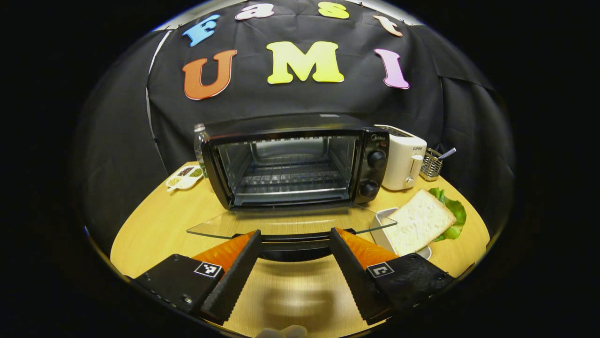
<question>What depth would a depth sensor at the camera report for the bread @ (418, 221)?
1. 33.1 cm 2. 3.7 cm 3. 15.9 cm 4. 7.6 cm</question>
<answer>3. 15.9 cm</answer>
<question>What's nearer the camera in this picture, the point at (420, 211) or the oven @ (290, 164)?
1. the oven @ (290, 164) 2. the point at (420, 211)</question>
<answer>2. the point at (420, 211)</answer>
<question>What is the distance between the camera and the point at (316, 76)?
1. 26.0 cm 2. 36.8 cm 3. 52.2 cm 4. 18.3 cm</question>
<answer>3. 52.2 cm</answer>
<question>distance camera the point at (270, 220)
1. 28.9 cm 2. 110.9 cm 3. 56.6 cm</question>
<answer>1. 28.9 cm</answer>
